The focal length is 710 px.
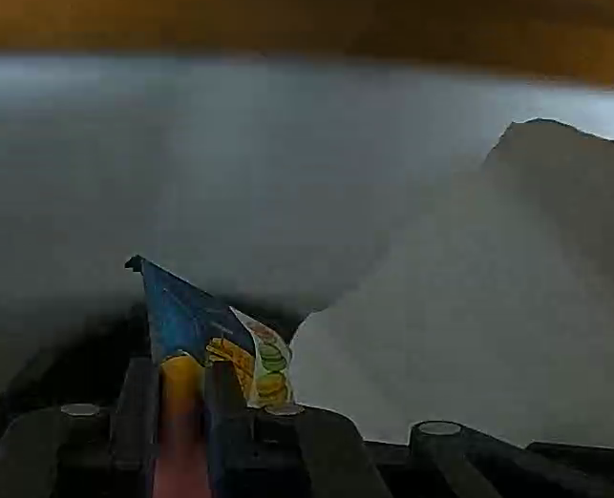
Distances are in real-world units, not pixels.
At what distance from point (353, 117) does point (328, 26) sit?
0.267 ft

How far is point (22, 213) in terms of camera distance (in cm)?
29.1

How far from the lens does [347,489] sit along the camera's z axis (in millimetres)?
83

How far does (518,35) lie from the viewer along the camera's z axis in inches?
8.76

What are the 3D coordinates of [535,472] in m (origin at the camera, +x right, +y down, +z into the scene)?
(0.031, 0.030, 0.090)

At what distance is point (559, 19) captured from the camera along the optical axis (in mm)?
214

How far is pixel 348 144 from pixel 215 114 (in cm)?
6.2

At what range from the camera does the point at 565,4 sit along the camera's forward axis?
20.1cm

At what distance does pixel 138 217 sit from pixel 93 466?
0.754ft

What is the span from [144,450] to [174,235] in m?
0.24

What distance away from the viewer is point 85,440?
9.7 cm

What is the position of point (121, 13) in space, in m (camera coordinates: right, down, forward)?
(-0.050, -0.065, 0.184)

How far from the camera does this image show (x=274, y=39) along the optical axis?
8.19 inches

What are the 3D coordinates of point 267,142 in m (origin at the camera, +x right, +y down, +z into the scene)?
(-0.016, -0.043, 0.288)

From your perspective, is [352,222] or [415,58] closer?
[415,58]

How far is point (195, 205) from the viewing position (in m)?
0.31

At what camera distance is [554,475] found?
0.09 m

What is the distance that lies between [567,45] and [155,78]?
0.15m

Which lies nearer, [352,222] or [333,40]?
[333,40]
